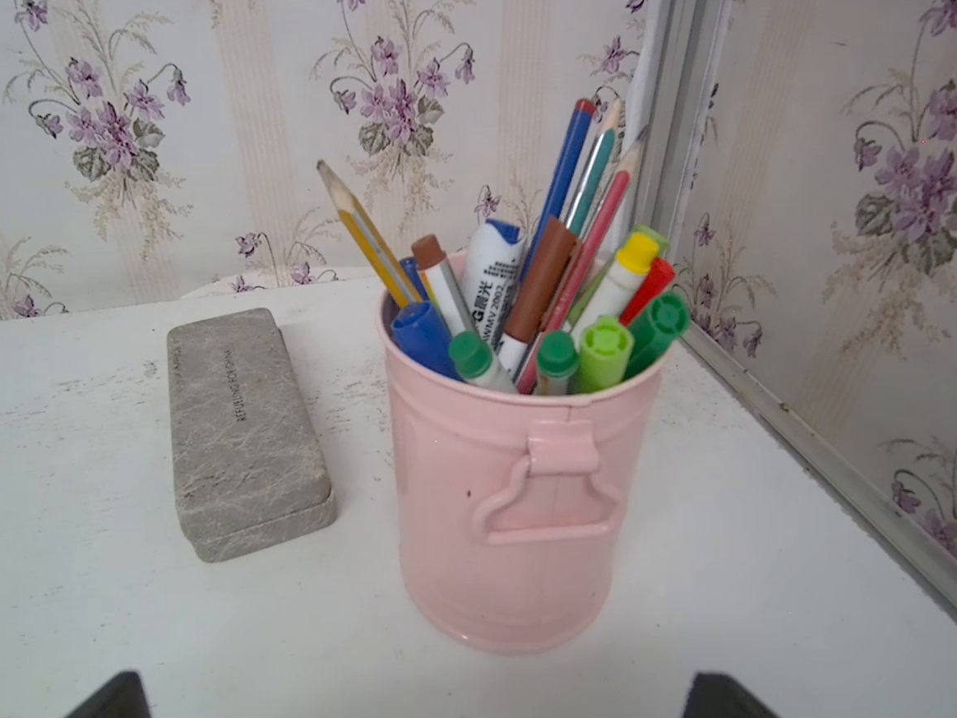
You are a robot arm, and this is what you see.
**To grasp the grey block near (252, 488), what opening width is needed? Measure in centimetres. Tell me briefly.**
Measured across, the grey block near (252, 488) comes to 7 centimetres.

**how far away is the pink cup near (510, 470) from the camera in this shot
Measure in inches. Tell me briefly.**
The pink cup near (510, 470) sits 7 inches from the camera.

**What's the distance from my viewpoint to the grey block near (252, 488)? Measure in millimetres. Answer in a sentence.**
From where the picture was taken, the grey block near (252, 488) is about 244 millimetres away.

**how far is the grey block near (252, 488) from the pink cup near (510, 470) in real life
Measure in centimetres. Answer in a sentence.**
The distance separating the pink cup near (510, 470) and the grey block near (252, 488) is roughly 13 centimetres.

